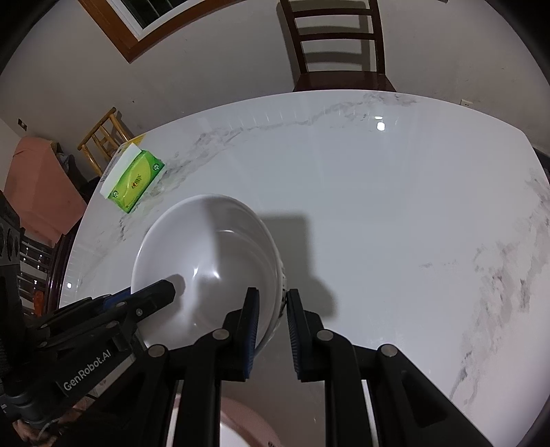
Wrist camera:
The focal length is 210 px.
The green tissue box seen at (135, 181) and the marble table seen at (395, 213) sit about 459 mm from each other.
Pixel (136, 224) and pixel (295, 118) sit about 362 mm from each other.
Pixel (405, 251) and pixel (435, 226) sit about 55 mm from each other.
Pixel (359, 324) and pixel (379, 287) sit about 43 mm from each other.
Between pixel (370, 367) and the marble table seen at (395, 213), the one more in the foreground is pixel (370, 367).
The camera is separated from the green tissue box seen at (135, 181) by 360 mm.
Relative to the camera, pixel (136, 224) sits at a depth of 359 mm.
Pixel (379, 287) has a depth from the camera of 196 mm.
